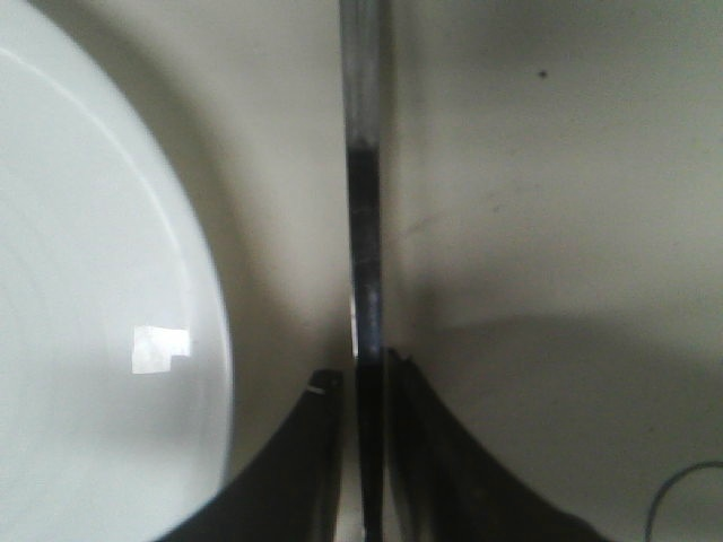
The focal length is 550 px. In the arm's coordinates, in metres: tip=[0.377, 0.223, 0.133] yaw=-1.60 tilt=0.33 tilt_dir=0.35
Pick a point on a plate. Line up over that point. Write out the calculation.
Plate: pixel (116, 358)
Going straight down, the gripper lands at: (375, 402)
Error right in the image ≈ -0.056 m
Error up in the image ≈ 0.011 m
Image right, in the arm's axes = (cos(yaw), sin(yaw)) = (cos(-1.60), sin(-1.60)) = (-0.029, -1.000)
Image up, in the arm's axes = (-sin(yaw), cos(yaw)) = (1.000, -0.029)
Move = error right × image right + error up × image up = -0.056 × (-0.029, -1.000) + 0.011 × (1.000, -0.029) = (0.013, 0.056) m
Goal = tip + move = (0.377, 0.223) + (0.013, 0.056) = (0.390, 0.279) m
Distance to move = √(0.013² + 0.056²) = 0.057 m
Lined up before moving (within 0.02 m)? 0.057 ≥ 0.02, so no
